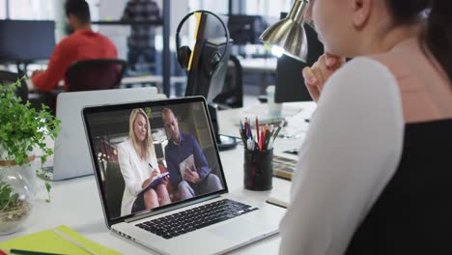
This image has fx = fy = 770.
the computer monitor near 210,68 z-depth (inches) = 84
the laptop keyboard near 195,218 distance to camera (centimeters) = 164
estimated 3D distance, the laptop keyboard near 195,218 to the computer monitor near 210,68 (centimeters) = 61
